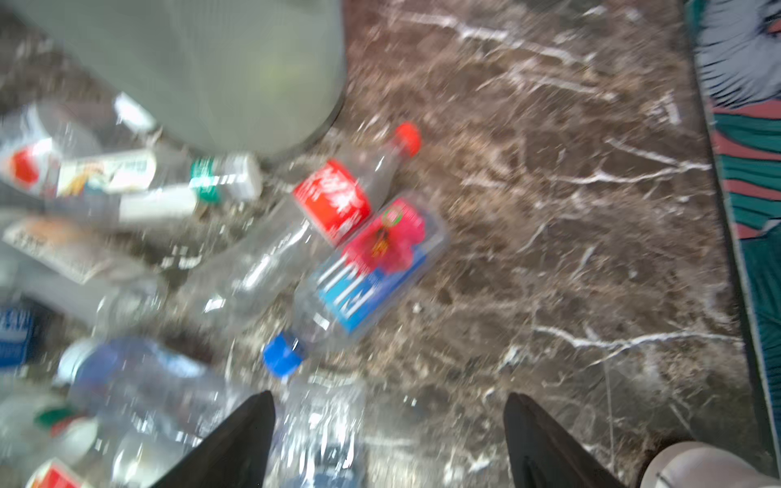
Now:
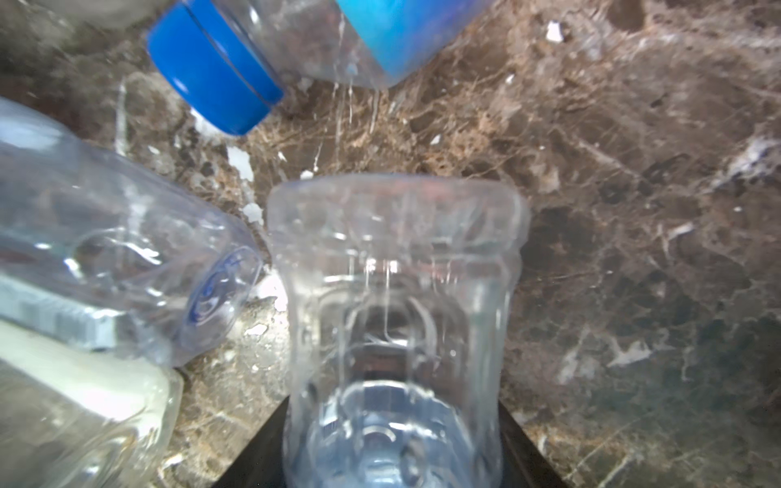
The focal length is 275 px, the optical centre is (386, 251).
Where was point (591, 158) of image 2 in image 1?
[440, 360]
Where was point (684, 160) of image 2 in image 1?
[482, 357]
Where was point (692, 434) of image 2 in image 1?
out of view
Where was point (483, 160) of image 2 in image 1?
[392, 364]
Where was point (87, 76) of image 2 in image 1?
[218, 341]
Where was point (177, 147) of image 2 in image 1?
[253, 369]
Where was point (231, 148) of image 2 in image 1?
hidden
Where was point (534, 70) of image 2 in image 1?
[410, 324]
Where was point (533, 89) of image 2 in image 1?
[410, 332]
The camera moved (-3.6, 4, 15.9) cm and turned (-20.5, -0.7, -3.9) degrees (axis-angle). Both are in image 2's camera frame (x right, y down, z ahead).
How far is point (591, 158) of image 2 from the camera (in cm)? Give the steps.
Match in image 1: (440, 360)
Lens distortion: small
Without the rotation = (440, 360) rotated by (20.5, 0.7, 3.9) degrees = (436, 260)
Shift in x = 436 − 591 = -155 px
Pixels from centre = 436 − 386 = 50 px
Depth = (focal length × move right − pixels from centre × move ahead) ÷ shift = (275 × (-3.6) − 50 × 15.9) ÷ (-155) = (-990 − 795) ÷ (-155) = -1785 ÷ (-155) = 11.5 cm
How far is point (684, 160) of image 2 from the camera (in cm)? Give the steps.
Match in image 1: (482, 357)
Lens distortion: small
Without the rotation = (482, 357) rotated by (20.5, 0.7, 3.9) degrees = (475, 260)
Shift in x = 475 − 684 = -209 px
Pixels from centre = 475 − 386 = 89 px
Depth = (focal length × move right − pixels from centre × move ahead) ÷ shift = (275 × (-3.6) − 89 × 15.9) ÷ (-209) = (-990 − 1415.1) ÷ (-209) = -2405.1 ÷ (-209) = 11.5 cm
